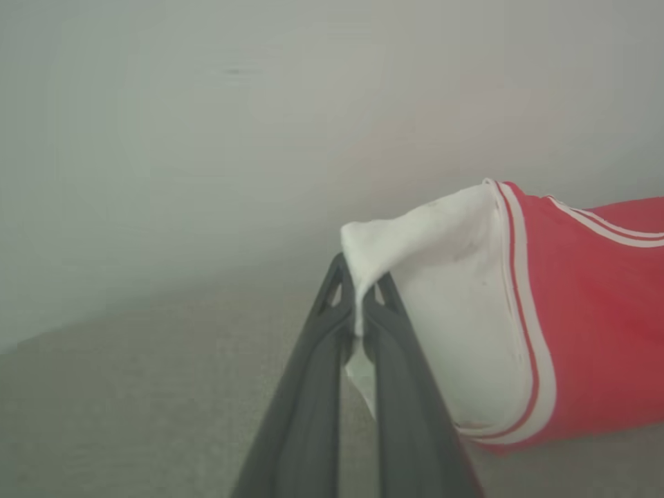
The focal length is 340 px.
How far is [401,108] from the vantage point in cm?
35.3

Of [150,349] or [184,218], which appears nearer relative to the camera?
[150,349]

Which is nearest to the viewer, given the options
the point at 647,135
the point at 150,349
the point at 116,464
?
the point at 116,464

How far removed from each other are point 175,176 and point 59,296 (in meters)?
0.28

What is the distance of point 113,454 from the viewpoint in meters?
0.23

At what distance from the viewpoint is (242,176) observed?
0.40 m

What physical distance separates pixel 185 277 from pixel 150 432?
0.28m

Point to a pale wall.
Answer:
[205, 124]

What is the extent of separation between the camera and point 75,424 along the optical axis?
0.26 m

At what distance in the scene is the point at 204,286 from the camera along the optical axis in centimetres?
49.7

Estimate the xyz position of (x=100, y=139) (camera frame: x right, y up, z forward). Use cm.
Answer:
(-24.5, 11.7, 37.6)

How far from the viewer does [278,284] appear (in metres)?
0.49

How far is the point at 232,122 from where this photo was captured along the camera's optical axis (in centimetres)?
36.5

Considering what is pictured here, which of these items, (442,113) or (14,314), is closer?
(442,113)

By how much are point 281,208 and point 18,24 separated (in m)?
0.29

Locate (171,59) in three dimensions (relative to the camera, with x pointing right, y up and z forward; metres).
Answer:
(-0.153, 0.181, 0.330)

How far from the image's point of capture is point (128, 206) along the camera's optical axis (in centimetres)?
42.4

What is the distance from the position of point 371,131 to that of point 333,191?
8.4cm
